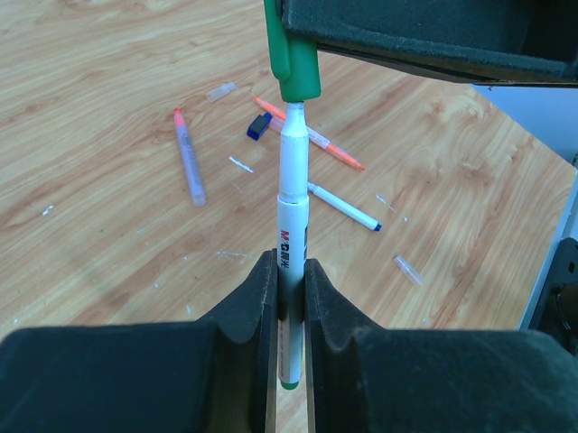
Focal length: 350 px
(1) How far is the point at x=127, y=91 from where the picture was taken in cm? Roughly is fine. Spell it out.
Solution: Thirty-three centimetres.
(2) How far is the point at x=215, y=178 from where the picture was taken in cm? Roughly is fine. Spell it out.
Solution: Thirty-one centimetres.
(3) How far is the point at x=202, y=292 from where the picture was taken in cm? Roughly is fine. Spell it out.
Solution: Twenty-six centimetres.
(4) How far is the point at x=85, y=114 from where the picture was taken in cm? Roughly is fine. Spell it out.
Solution: Thirty centimetres.
(5) How far is the point at x=399, y=244 from where the picture was taken in cm? Roughly is fine. Spell it out.
Solution: Thirty-four centimetres.
(6) How far is the point at x=125, y=221 from where the picture was taken in cm? Roughly is fine. Spell it out.
Solution: Twenty-seven centimetres.
